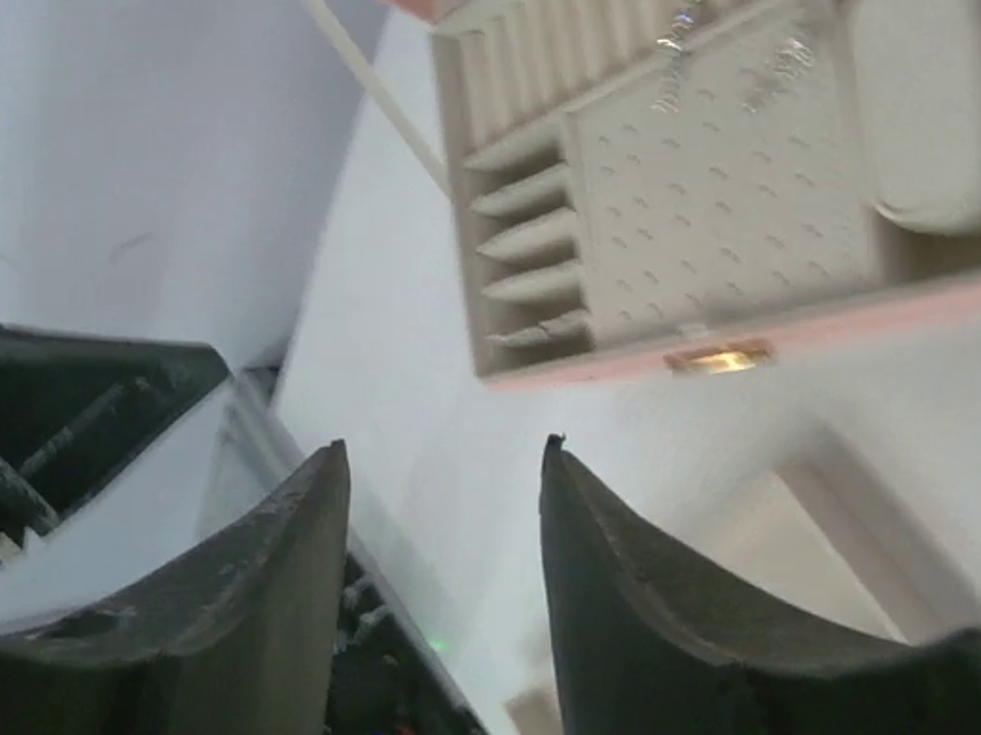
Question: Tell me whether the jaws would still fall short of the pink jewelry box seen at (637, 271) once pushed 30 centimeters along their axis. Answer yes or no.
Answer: no

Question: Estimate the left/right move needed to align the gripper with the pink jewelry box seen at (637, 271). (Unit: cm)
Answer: right 7.0

